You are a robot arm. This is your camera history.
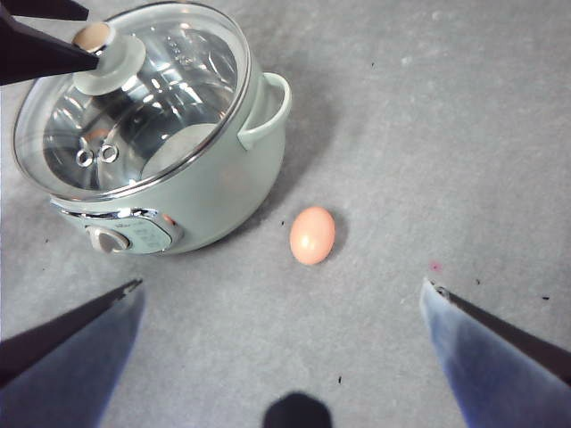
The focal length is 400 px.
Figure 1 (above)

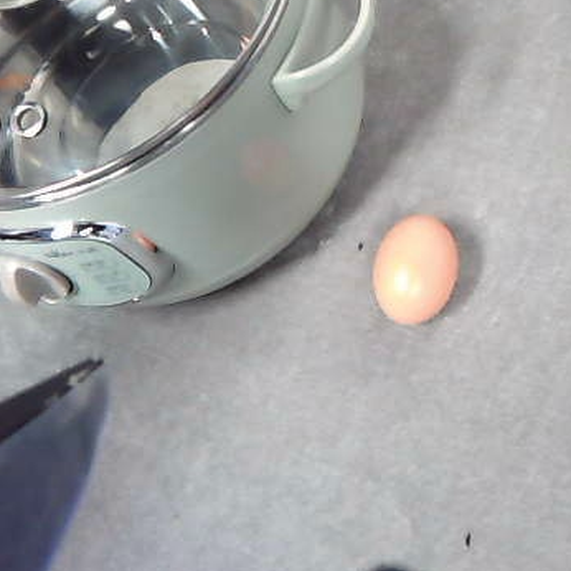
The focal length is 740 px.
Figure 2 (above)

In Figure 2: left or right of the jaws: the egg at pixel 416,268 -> right
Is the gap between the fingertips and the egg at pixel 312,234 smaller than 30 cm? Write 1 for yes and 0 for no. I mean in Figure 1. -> 1
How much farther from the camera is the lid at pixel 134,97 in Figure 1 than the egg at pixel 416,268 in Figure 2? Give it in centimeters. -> 8 cm
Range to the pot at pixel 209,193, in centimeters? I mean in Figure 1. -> 35 cm
